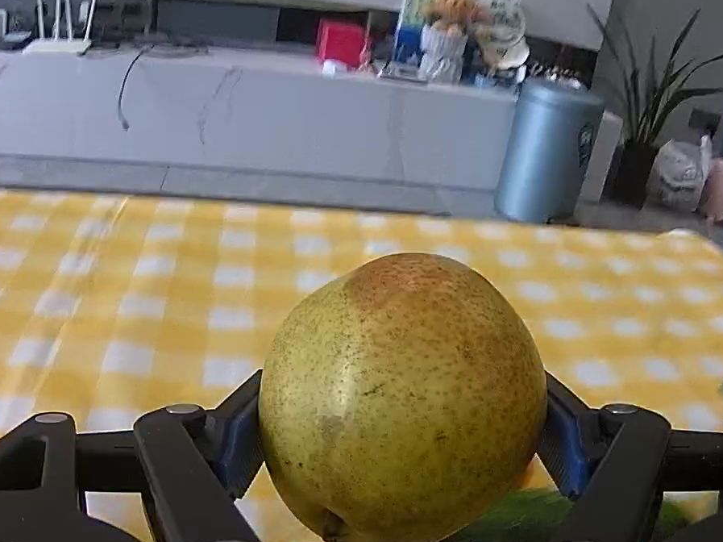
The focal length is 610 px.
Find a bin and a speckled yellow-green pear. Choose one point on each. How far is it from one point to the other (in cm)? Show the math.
Bin: at (546, 152), depth ≈ 160.0 cm
Speckled yellow-green pear: at (401, 402), depth ≈ 10.0 cm
Gap across the image ≈ 46.1 cm
Depth gap = 160.0 − 10.0 = 150.0 cm
Distance = √(gap across the image² + depth gap²) = √(46.1² + 150.0²) = 156.9 cm
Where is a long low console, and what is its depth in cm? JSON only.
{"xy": [180, 104], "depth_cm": 153.1}
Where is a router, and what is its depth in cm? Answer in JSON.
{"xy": [56, 46], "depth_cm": 143.6}
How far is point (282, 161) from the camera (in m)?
1.674
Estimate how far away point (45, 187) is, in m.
1.343
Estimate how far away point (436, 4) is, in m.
1.768
